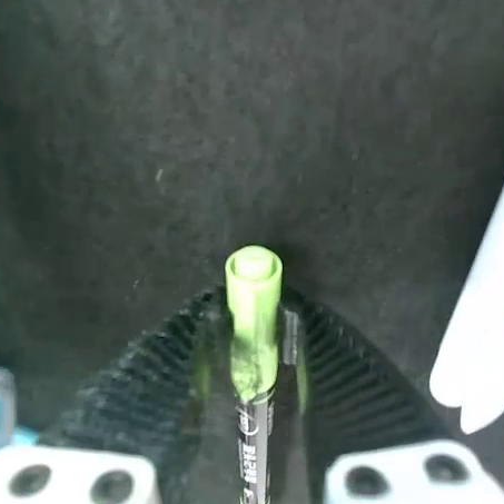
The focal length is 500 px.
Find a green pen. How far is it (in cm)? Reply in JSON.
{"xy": [255, 268], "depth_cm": 11.3}
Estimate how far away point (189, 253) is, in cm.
12.8
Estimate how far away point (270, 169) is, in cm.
11.1
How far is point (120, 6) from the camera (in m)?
0.093
